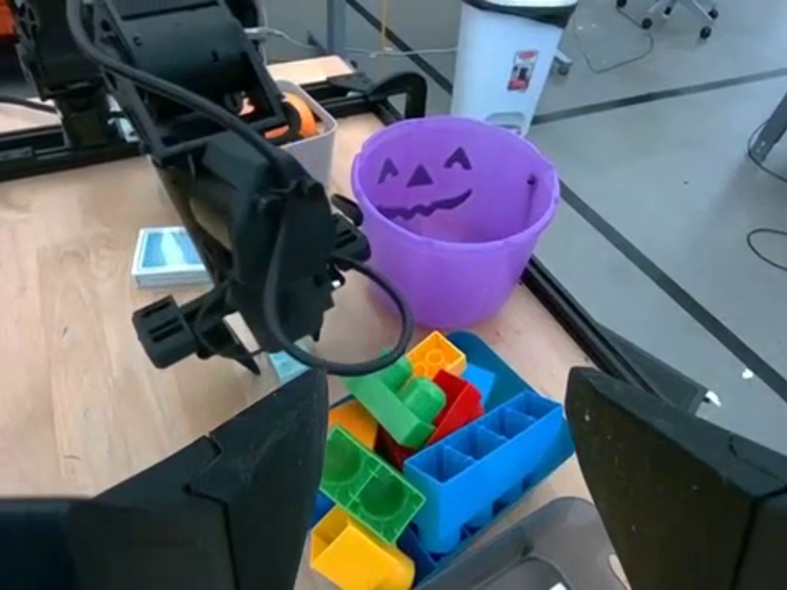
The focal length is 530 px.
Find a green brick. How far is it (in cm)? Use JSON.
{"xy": [368, 489], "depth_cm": 28.9}
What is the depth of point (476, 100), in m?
2.249
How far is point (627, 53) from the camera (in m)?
3.264
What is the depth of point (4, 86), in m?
2.309
